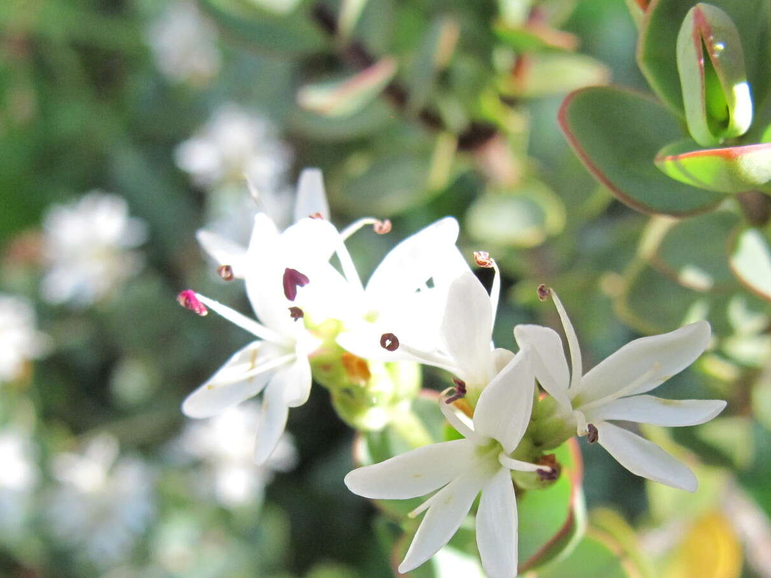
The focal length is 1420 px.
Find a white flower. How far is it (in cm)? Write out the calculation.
Pixel: (273, 328)
Edge pixels: (257, 461), (299, 223)
Span in pixels = √((299 - 257)² + (461 - 223)²) = 242 px
True span ≈ 1.0 cm
Depth = focal length · true span / span in pixels = 1420 · 1.0 / 242 = 5.9 cm
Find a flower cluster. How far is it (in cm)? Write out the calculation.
Pixel: (445, 342)
Edge pixels: (186, 291), (693, 476)
Span in pixels = √((693 - 186)² + (476 - 291)²) = 540 px
True span ≈ 2.2 cm
Depth = focal length · true span / span in pixels = 1420 · 2.2 / 540 = 5.8 cm
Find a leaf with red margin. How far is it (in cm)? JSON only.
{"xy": [629, 148], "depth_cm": 6.2}
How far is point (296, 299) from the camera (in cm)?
5.9
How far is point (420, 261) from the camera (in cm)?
5.7
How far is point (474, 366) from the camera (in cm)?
5.7
